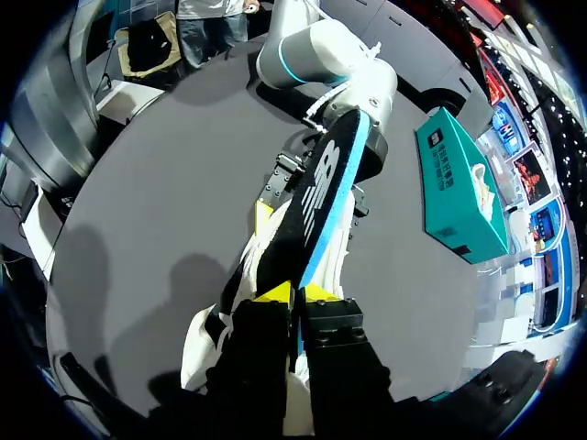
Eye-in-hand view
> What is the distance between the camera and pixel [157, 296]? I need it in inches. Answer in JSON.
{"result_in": 6.7}
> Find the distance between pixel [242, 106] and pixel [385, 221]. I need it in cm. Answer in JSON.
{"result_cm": 33.3}
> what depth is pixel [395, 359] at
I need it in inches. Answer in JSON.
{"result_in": 9.1}
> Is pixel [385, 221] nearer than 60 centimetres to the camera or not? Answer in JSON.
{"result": true}
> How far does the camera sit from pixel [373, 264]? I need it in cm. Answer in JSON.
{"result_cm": 28.2}
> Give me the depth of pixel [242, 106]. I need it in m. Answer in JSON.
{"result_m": 0.310}
